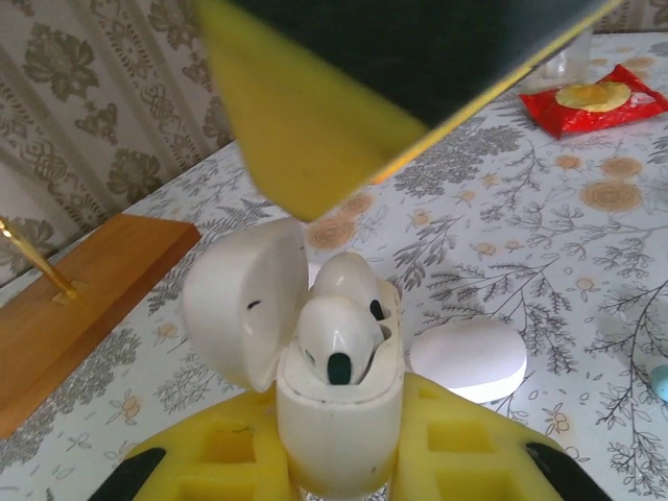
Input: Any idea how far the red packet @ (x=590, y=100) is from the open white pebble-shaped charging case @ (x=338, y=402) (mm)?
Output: Roughly 424 mm.
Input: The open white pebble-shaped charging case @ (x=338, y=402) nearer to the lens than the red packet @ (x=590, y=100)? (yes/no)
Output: Yes.
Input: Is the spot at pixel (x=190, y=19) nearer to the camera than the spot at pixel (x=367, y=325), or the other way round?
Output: The spot at pixel (x=367, y=325).
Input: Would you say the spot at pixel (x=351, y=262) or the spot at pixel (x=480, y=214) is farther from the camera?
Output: The spot at pixel (x=480, y=214).
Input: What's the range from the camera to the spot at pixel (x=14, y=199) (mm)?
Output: Roughly 421 mm.
